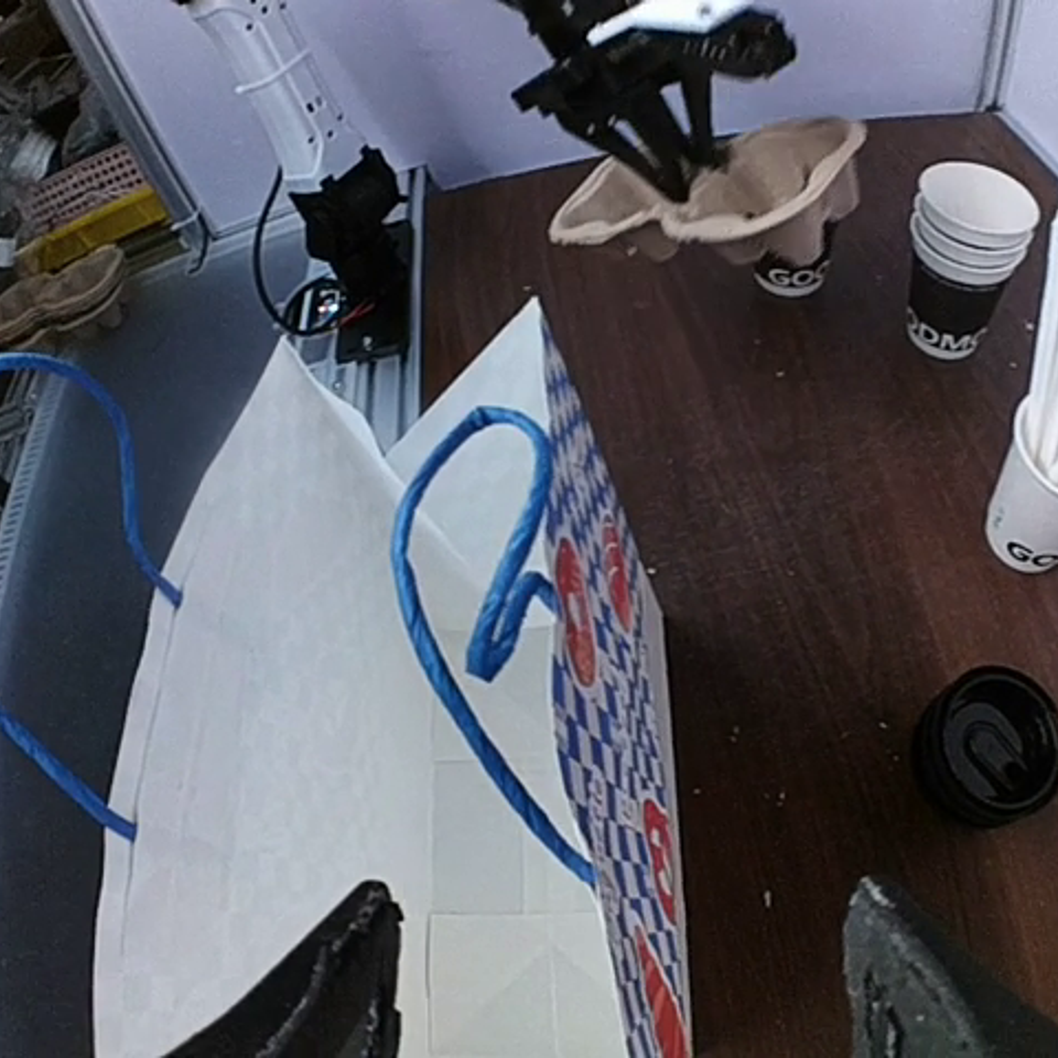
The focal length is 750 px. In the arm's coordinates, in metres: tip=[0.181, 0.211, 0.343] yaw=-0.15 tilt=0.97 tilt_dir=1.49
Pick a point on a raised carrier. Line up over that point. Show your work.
Raised carrier: at (724, 188)
Going straight down, the gripper lands at: (685, 933)
Error right in the picture ≈ 0.047 m
Error up in the picture ≈ 0.353 m
Picture right, in the arm's axes = (cos(yaw), sin(yaw)) = (cos(-0.15), sin(-0.15)) = (0.989, -0.149)
Picture up, in the arm's axes = (-sin(yaw), cos(yaw)) = (0.149, 0.989)
Move = error right × picture right + error up × picture up = 0.047 × (0.989, -0.149) + 0.353 × (0.149, 0.989) = (0.099, 0.342) m
Goal = tip + move = (0.181, 0.211) + (0.099, 0.342) = (0.280, 0.553) m
Length of the move = √(0.099² + 0.342²) = 0.356 m
Lined up to begin with (within 0.02 m)? 0.356 ≥ 0.02, so no
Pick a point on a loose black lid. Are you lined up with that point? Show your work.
Loose black lid: at (992, 743)
Going straight down, the gripper lands at: (685, 933)
Error right in the picture ≈ 0.182 m
Error up in the picture ≈ 0.088 m
Picture right, in the arm's axes = (cos(yaw), sin(yaw)) = (cos(-0.15), sin(-0.15)) = (0.989, -0.149)
Picture up, in the arm's axes = (-sin(yaw), cos(yaw)) = (0.149, 0.989)
Move = error right × picture right + error up × picture up = 0.182 × (0.989, -0.149) + 0.088 × (0.149, 0.989) = (0.193, 0.060) m
Goal = tip + move = (0.181, 0.211) + (0.193, 0.060) = (0.374, 0.271) m
Length of the move = √(0.193² + 0.060²) = 0.202 m
Lined up (within 0.02 m)? 0.202 ≥ 0.02, so no
